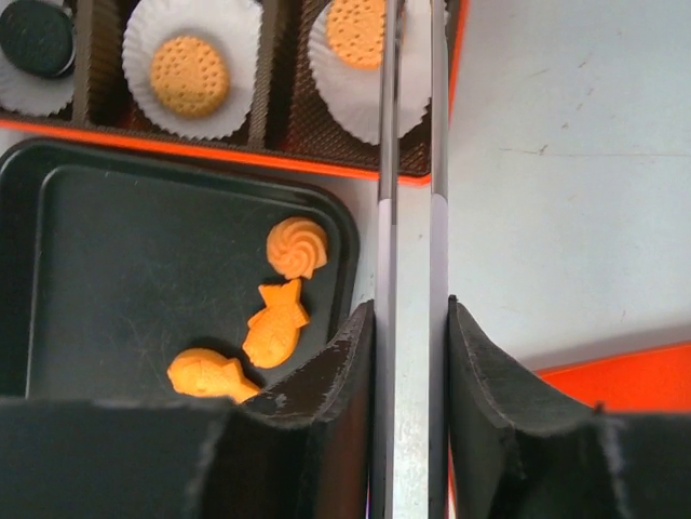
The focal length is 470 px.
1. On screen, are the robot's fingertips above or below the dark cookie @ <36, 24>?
below
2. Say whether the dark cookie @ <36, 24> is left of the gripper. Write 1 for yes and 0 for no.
1
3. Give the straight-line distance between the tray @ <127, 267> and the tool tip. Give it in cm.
26.2 cm
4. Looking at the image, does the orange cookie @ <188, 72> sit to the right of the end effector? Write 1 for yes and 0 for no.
0
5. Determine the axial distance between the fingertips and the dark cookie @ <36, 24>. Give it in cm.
21.1 cm
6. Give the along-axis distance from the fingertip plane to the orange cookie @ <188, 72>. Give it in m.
0.190 m
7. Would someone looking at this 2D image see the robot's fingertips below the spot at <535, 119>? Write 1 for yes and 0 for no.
1
